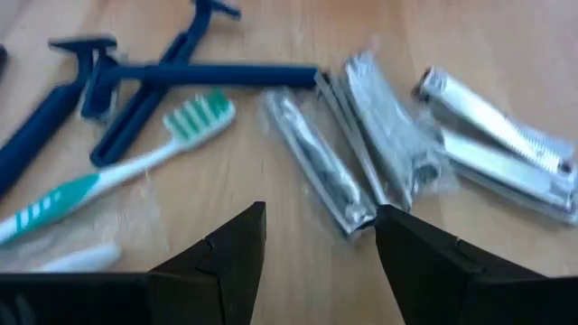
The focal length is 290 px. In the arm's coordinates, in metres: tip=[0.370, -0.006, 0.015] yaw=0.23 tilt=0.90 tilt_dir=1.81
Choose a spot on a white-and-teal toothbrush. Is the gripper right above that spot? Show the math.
White-and-teal toothbrush: pixel (195, 122)
Going straight down, the gripper lands at: (315, 225)
Offset right in the image ≈ -0.054 m
Offset up in the image ≈ 0.043 m
Image right, in the arm's axes = (cos(yaw), sin(yaw)) = (cos(0.23), sin(0.23)) = (0.974, 0.228)
Image up, in the arm's axes = (-sin(yaw), cos(yaw)) = (-0.228, 0.974)
Move = offset right · image right + offset up · image up = -0.054 · (0.974, 0.228) + 0.043 · (-0.228, 0.974) = (-0.062, 0.030) m
Target = tip + move = (0.370, -0.006) + (-0.062, 0.030) = (0.308, 0.024) m
Distance to move = √((-0.062)² + 0.030²) = 0.069 m
Lined up (within 0.02 m)? 0.069 ≥ 0.02, so no
